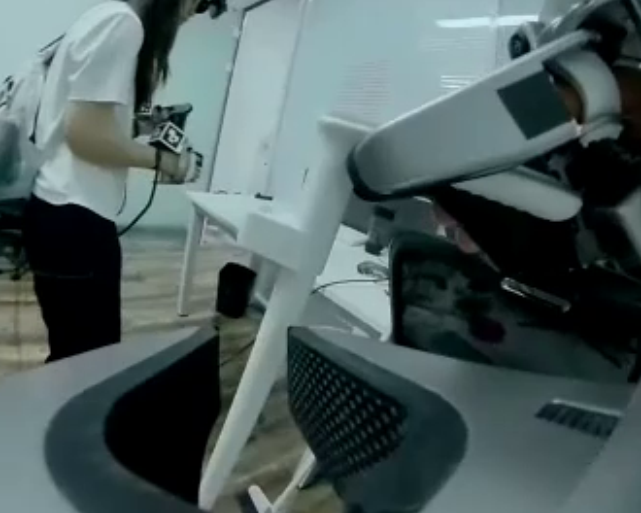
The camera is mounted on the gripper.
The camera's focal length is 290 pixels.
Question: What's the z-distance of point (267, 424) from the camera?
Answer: Roughly 1.25 m.

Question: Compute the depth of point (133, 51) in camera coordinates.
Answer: Roughly 0.42 m.

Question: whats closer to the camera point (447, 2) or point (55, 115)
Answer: The nearer one is point (55, 115).

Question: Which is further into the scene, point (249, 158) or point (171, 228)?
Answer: Point (171, 228) is the more distant one.

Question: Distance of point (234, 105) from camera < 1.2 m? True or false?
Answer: False.

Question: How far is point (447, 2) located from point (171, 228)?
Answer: Approximately 2.79 m.

